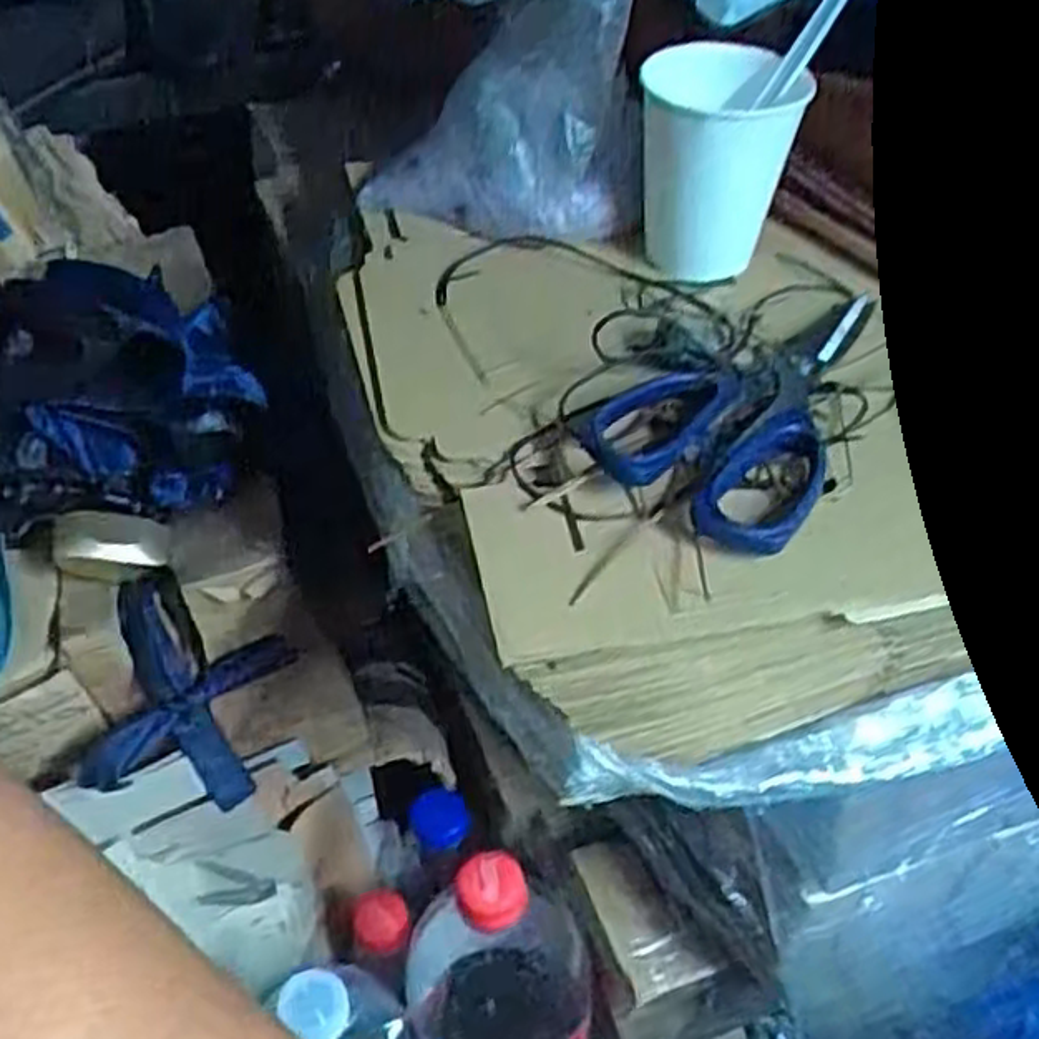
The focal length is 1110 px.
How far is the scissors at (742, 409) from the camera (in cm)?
45.1
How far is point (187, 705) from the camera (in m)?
0.516
